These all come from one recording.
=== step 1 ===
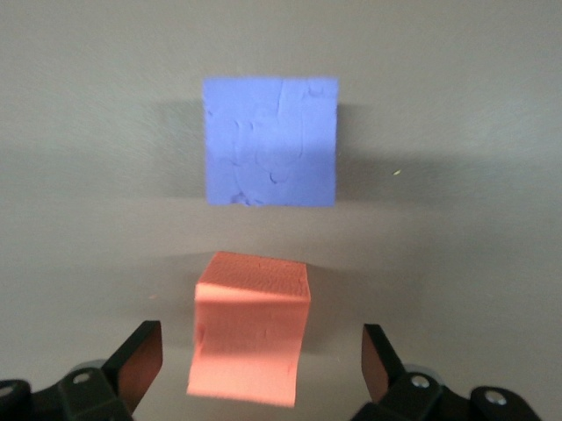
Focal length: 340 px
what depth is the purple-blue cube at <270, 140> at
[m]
0.159 m
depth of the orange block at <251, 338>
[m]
0.174 m
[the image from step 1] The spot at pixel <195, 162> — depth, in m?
0.217 m
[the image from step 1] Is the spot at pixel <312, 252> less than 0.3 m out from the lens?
yes
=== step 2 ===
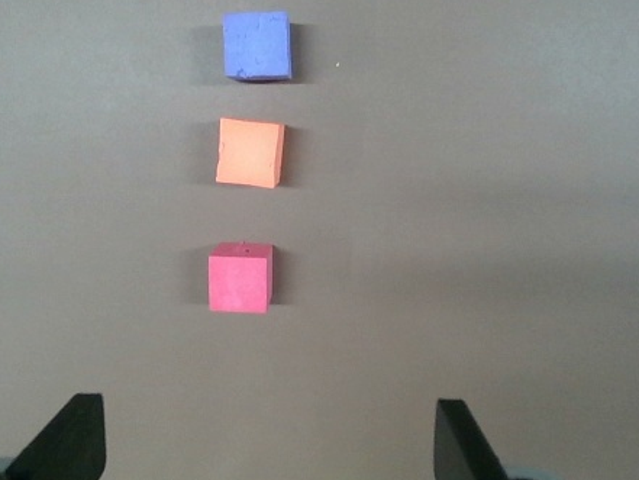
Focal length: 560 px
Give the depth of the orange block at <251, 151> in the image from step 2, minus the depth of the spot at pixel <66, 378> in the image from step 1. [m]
0.442 m
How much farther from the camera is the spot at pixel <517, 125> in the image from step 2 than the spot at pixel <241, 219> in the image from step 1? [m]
0.372 m
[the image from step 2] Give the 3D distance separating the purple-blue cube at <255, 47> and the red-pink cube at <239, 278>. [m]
0.231 m
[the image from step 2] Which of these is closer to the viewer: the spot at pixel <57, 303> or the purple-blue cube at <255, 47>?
the purple-blue cube at <255, 47>
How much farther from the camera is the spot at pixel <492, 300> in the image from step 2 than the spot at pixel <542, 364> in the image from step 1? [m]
0.395 m
